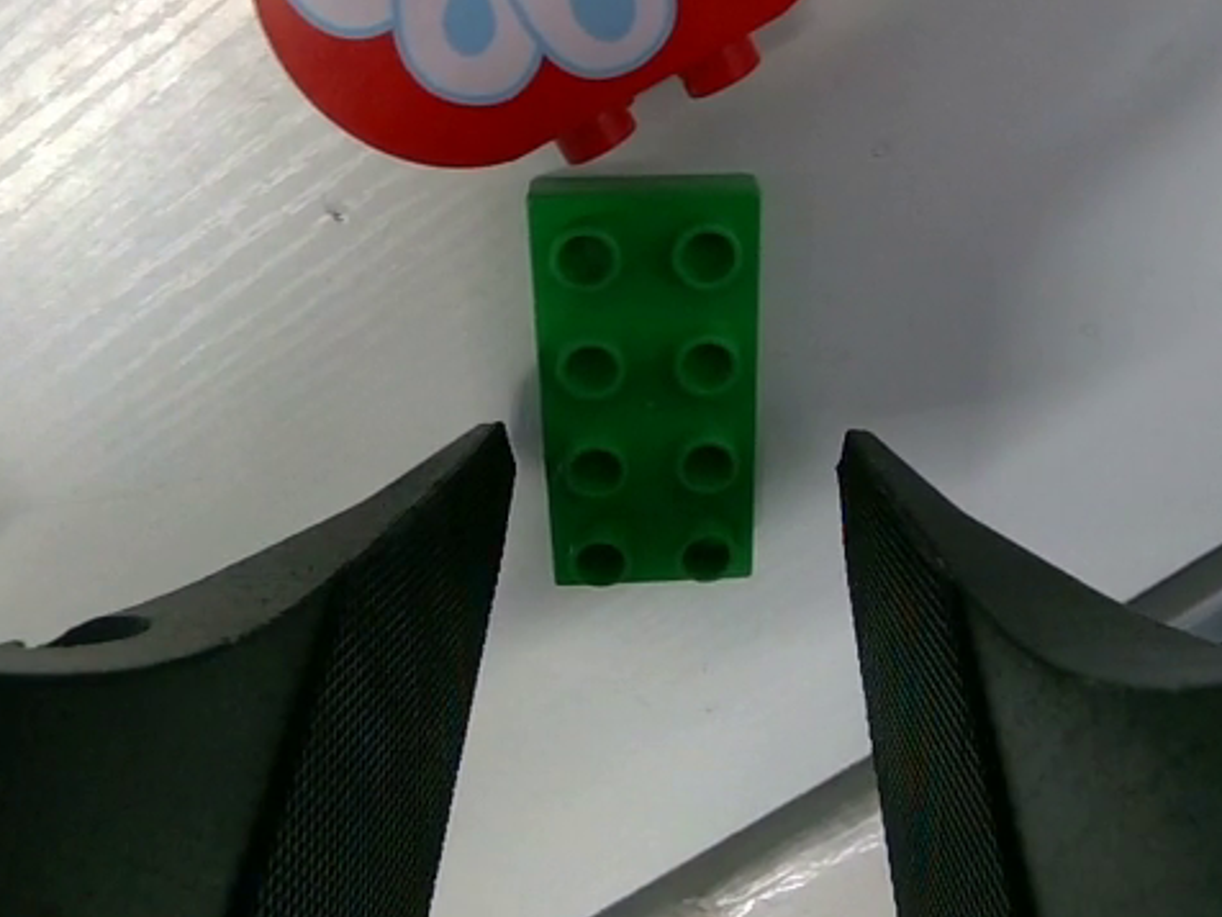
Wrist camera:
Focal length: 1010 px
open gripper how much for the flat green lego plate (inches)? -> 1.2
